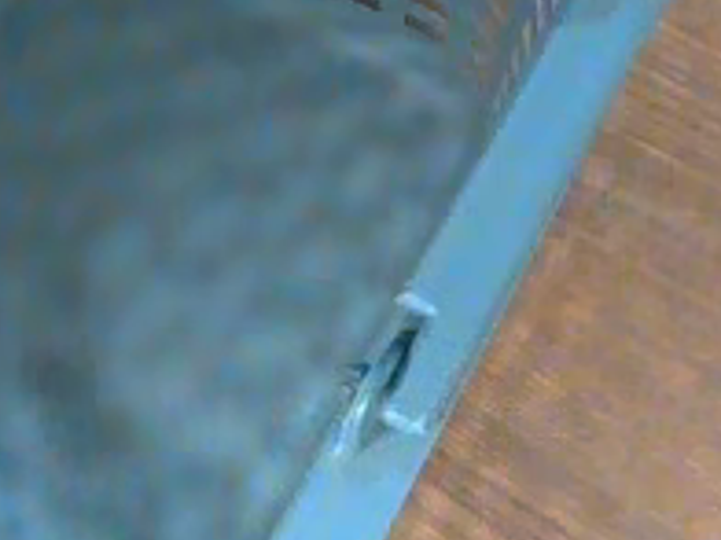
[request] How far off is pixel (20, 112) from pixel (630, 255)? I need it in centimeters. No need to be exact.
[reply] 25 cm
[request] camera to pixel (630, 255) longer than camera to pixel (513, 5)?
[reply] yes
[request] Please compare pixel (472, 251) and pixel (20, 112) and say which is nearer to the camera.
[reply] pixel (472, 251)
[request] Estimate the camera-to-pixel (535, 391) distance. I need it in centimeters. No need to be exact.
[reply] 48 cm
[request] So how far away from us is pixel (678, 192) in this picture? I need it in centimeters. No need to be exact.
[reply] 48 cm
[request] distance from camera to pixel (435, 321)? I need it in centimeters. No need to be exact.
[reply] 20 cm
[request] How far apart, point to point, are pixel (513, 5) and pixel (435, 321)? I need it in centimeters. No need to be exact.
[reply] 18 cm
